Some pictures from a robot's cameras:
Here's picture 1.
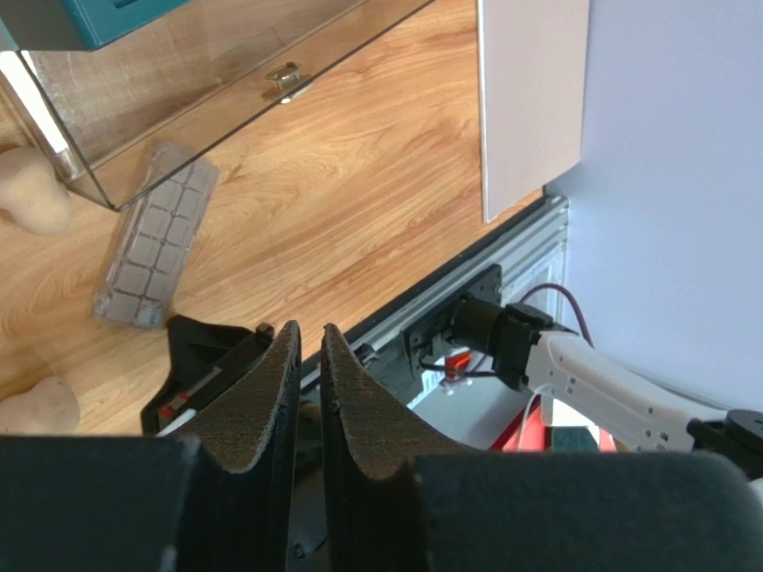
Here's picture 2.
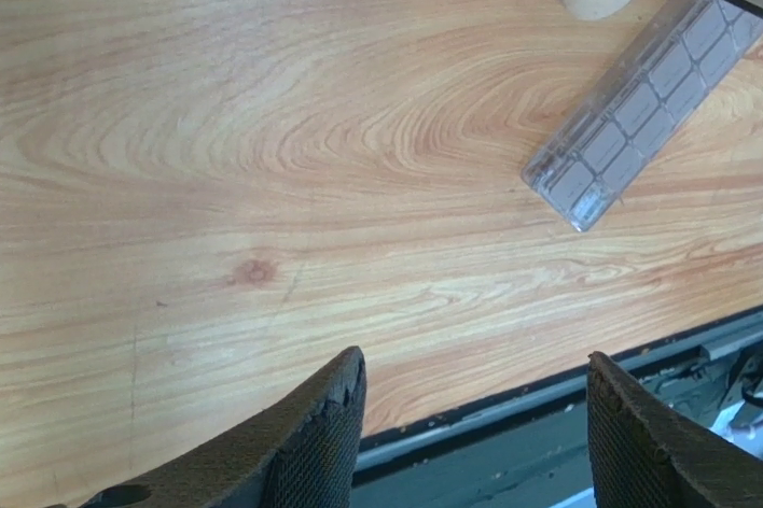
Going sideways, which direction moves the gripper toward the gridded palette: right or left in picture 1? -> left
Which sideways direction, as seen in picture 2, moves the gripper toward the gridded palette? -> right
